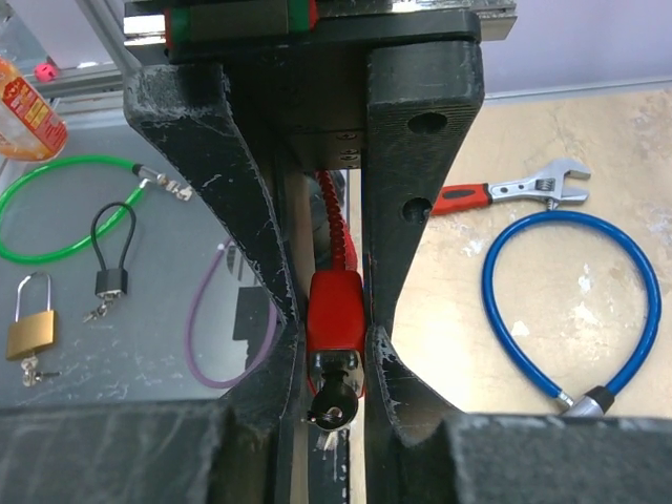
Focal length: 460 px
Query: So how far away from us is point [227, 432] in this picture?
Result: 32 mm.
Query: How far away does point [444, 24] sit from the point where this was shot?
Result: 85 mm.
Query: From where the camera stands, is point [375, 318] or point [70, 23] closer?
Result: Point [375, 318].
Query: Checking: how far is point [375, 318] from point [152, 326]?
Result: 452 mm.
